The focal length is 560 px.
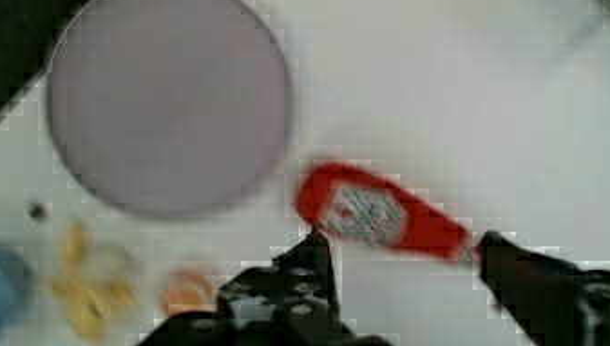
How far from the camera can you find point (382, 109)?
1.927 feet

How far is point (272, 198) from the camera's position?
58.0cm

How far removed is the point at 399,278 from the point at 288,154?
17.2 centimetres

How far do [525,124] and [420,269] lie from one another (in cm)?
19.0

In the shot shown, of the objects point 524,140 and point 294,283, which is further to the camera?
point 524,140

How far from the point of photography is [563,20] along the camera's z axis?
1.970 feet

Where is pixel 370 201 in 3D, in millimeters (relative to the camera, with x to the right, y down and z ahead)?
(66, 29, 568)

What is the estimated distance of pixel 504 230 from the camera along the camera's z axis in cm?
59.2

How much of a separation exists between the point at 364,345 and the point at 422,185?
0.511 metres

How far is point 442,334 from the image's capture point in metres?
0.592

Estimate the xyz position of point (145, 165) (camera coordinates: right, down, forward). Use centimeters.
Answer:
(-16.3, -0.7, 57.1)

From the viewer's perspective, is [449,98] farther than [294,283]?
Yes

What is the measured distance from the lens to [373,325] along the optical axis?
1.928 feet

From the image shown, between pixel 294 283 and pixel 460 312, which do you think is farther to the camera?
pixel 460 312

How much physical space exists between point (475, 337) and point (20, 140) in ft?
1.671

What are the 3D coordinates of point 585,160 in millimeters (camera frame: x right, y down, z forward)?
(299, -14, 600)

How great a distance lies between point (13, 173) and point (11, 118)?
0.180 feet

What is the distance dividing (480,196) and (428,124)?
9.4 centimetres

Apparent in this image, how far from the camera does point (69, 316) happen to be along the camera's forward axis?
570 mm

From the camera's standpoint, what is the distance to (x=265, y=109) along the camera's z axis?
0.575 meters

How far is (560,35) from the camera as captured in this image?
0.600 m
